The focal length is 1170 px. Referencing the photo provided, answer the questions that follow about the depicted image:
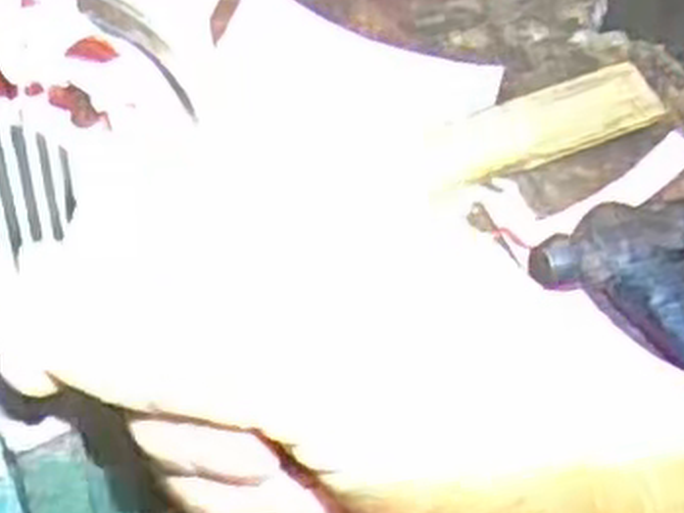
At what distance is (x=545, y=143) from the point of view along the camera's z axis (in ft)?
2.10

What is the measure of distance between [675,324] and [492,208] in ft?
0.36

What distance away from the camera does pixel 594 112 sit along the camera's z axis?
0.66 m

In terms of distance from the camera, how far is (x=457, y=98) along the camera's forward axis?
2.188ft

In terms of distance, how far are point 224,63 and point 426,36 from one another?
0.13 m

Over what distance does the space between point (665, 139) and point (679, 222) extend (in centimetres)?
7.4

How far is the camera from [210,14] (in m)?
0.70

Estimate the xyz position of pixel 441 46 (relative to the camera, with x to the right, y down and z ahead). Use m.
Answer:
(0.060, -0.126, 0.700)

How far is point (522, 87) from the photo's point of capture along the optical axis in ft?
2.21

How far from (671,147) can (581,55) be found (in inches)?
3.75

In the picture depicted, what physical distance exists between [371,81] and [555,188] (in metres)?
0.12

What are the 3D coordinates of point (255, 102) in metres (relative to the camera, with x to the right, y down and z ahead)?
(-0.048, -0.086, 0.649)

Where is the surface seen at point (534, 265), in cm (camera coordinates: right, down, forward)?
(9.3, 0.4, 57.4)

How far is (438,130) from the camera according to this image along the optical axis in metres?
0.65

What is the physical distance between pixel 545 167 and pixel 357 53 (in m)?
0.13

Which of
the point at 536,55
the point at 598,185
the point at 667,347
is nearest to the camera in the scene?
the point at 667,347

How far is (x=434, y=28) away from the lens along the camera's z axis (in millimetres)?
721

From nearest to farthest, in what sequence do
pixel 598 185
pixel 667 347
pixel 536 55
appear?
pixel 667 347, pixel 598 185, pixel 536 55

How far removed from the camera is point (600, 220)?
1.923 feet

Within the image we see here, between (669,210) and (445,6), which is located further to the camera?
(445,6)

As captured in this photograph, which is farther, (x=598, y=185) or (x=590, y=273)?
(x=598, y=185)

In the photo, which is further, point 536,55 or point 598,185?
point 536,55

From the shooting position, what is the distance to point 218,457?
0.24 metres
